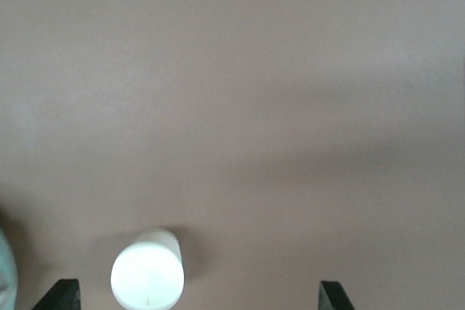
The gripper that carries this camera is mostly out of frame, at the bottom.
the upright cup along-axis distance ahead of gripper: 0.26 metres
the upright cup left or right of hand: Left
